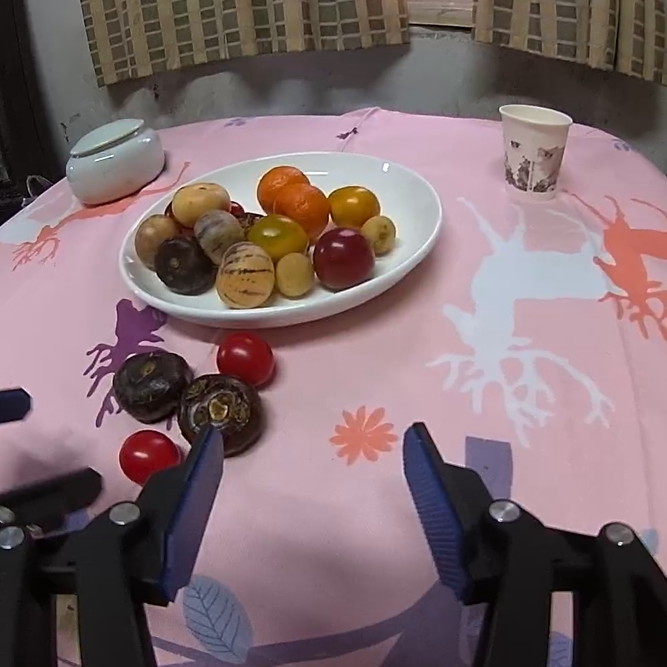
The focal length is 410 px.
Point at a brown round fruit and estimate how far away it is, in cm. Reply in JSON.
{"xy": [248, 275], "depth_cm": 24.3}
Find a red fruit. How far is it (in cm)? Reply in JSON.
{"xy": [244, 355], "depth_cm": 21.7}
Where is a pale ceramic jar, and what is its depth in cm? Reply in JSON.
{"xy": [114, 160], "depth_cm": 43.4}
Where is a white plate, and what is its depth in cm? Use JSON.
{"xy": [408, 199], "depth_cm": 32.9}
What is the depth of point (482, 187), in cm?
36.4
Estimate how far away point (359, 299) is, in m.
0.236
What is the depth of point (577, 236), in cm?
28.4
